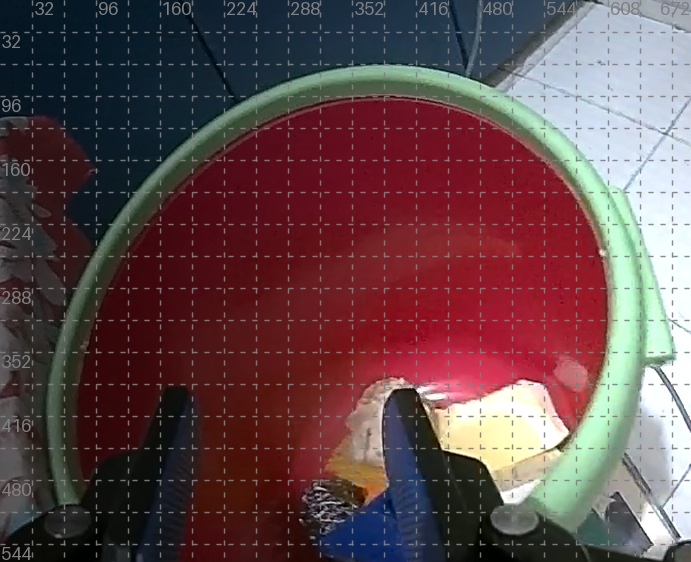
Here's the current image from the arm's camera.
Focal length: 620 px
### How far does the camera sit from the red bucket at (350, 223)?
13.5 inches.

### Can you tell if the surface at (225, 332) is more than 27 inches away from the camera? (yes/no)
No.

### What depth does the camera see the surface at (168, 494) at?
3.5 inches.

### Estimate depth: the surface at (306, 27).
28.8 inches.

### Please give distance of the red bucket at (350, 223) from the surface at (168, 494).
10.4 inches.

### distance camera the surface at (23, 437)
8.3 inches.

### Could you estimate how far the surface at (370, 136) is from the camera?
11.8 inches.

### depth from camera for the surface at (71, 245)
15.0 inches.

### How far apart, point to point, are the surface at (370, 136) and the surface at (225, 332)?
5.6 inches.

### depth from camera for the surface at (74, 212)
25.7 inches.

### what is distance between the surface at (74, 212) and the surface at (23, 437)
19.7 inches.

